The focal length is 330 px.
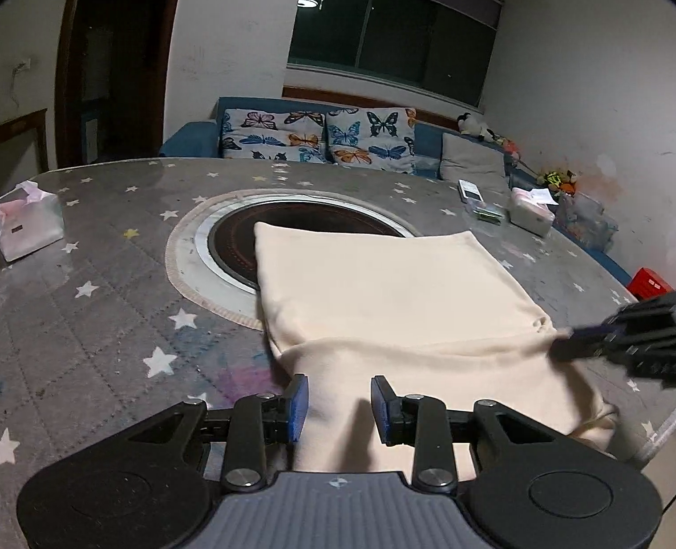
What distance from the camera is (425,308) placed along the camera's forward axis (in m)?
0.282

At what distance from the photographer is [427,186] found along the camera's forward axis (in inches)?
26.41

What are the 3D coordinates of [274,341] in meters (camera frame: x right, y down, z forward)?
(-0.042, 0.044, 0.214)

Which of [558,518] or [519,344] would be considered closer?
[558,518]

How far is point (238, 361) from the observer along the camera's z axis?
20.4cm

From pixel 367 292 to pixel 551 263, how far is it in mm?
373

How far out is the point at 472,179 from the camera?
2.248 metres

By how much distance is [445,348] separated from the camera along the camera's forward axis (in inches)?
8.80

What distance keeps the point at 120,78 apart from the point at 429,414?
429.3 centimetres

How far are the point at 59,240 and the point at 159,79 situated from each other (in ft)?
6.635

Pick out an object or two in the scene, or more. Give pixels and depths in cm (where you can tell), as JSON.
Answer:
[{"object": "cream garment", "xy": [382, 292], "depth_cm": 29.3}, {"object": "tissue pack", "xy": [29, 225]}, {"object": "grey star-patterned tablecloth", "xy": [93, 310], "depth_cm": 21.1}, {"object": "white box", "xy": [532, 212], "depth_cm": 56.5}]

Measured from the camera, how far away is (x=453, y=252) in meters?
0.389

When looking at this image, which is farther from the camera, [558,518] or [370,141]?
[370,141]

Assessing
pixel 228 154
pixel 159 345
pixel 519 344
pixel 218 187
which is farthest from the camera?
pixel 228 154

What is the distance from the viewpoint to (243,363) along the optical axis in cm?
20.3

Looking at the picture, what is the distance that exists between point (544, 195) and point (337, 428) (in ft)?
2.236

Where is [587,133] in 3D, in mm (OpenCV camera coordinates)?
(1888, -1132, 1820)

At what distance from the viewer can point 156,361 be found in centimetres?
18.8
